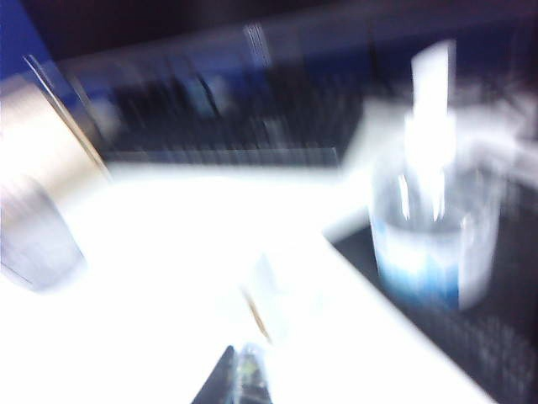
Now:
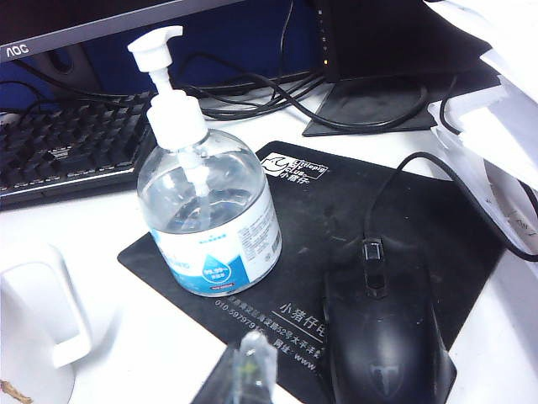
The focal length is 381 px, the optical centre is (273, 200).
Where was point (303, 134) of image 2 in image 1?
[516, 136]
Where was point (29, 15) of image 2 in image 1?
out of view
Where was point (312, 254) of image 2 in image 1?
[522, 274]
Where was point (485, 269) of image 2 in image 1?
out of view
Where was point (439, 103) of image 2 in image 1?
out of view
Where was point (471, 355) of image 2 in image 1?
out of view
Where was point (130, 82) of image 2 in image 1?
[331, 58]
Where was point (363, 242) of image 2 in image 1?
out of view
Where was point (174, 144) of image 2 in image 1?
[421, 151]
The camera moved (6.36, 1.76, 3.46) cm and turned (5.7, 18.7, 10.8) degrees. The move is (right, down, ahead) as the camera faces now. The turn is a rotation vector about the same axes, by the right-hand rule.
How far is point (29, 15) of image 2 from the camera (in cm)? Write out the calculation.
Match in image 1: out of view, so can't triangulate
Estimated depth ~ 38.7 cm
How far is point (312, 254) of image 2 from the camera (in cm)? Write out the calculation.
Match in image 1: (522, 274)
Lens distortion: small
Corrected for the turn = (522, 274) rotated by (-5.7, -18.7, -10.8) degrees = (385, 269)
Shift in x = 385 - 312 = 73 px
Pixels from centre = 385 - 273 = 112 px
Depth = (focal length * move right - pixels from centre * move ahead) / shift = (381 * 6.36 - 112 * 3.46) / 73 = (2423.16 - 387.52) / 73 = 2035.64 / 73 = 27.9 cm
